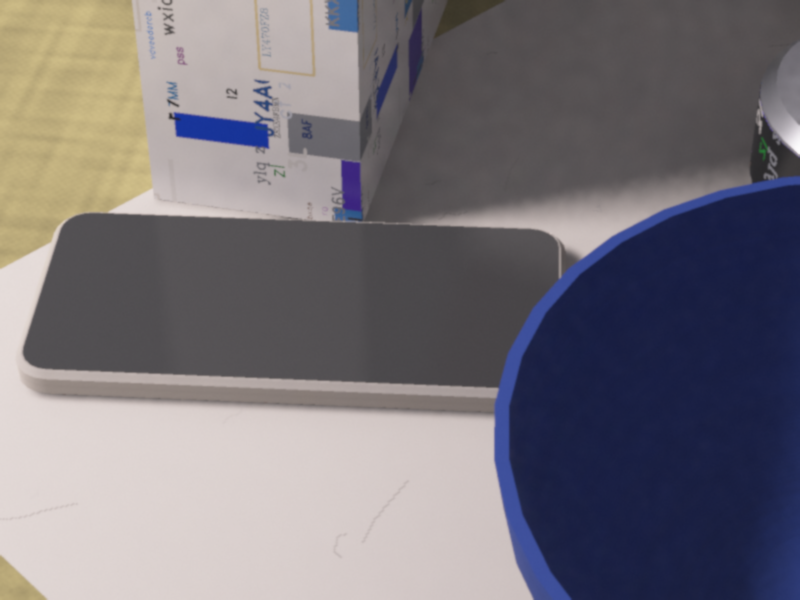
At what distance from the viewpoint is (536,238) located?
52.7 cm

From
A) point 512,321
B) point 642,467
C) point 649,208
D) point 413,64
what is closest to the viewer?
point 642,467

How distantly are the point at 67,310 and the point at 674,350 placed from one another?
16.1 centimetres

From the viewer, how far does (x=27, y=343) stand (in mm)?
495

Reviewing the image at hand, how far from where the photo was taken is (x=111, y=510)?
0.462m

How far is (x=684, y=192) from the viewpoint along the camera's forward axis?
0.556 m

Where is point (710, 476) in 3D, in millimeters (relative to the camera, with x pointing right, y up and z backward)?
(73, -42, -452)

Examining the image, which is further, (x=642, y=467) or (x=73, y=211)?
(x=73, y=211)

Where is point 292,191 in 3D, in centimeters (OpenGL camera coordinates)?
(-3.0, 3.1, -54.0)

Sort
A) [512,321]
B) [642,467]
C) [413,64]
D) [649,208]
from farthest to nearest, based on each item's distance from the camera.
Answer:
[413,64] > [649,208] > [512,321] > [642,467]

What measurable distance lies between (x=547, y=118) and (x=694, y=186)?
5.3cm

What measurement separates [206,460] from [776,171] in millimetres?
178

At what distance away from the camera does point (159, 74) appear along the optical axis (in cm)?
52.4

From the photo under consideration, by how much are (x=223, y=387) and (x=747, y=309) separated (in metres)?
0.132

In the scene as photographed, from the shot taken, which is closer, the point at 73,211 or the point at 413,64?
the point at 73,211

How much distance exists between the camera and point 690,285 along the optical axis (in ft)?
1.479

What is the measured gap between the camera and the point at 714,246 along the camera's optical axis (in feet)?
1.477

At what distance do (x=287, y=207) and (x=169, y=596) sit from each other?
14.1cm

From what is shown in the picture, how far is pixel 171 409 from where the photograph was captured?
48.8cm

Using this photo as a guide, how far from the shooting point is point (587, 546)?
1.380 ft

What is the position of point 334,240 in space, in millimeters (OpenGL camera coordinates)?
(-18, 16, -526)
